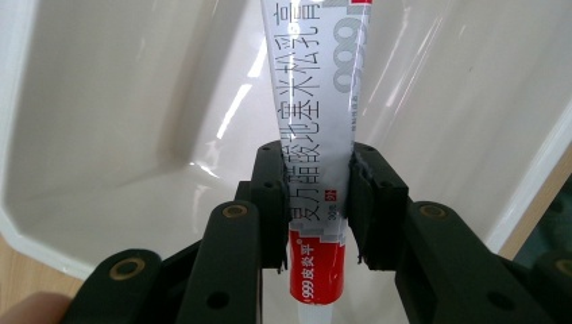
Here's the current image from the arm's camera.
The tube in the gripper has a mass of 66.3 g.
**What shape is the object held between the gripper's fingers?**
It is a long, narrow tube that is flatter and wider toward the end away from its cap.

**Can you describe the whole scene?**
Two black gripper fingers close around a white and red tube printed with Chinese characters. Behind it is a shiny white container with sloping sides, resting on what looks like a light wooden surface. Part of a person's finger or hand seems to show at the lower left corner.

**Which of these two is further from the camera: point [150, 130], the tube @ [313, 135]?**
point [150, 130]

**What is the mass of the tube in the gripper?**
The tube has a mass of 66.3 g.

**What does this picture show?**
A black two-fingered gripper is holding a white and red tube with Chinese writing over a white container.

